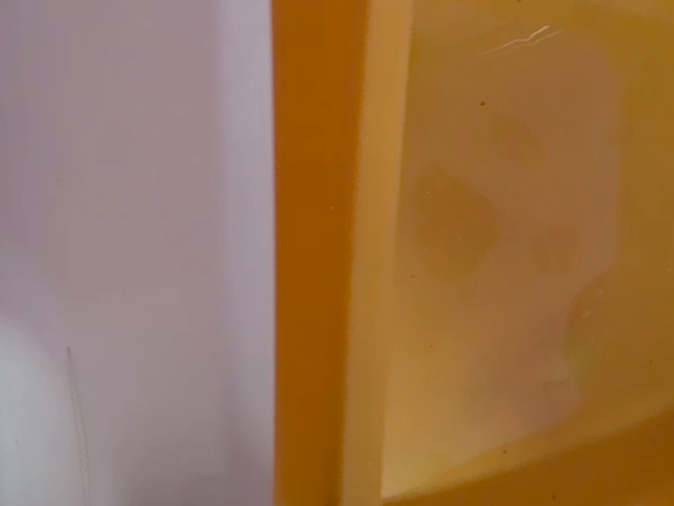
The distance between the lens and the spot at pixel (x=621, y=212) is twenty-six centimetres.
The spot at pixel (x=609, y=80) sits twenty-four centimetres from the camera.
The spot at pixel (x=411, y=402) is at a depth of twenty centimetres.
The z-distance from the camera to the spot at pixel (x=493, y=49) is twenty centimetres.
The distance from the camera to the spot at pixel (x=614, y=435) is twenty-eight centimetres.
From the viewpoint, the spot at pixel (x=640, y=438) is farther than the spot at pixel (x=348, y=137) by approximately twenty centimetres.
The actual distance between the spot at pixel (x=609, y=80) and the spot at pixel (x=621, y=212) is close to five centimetres.
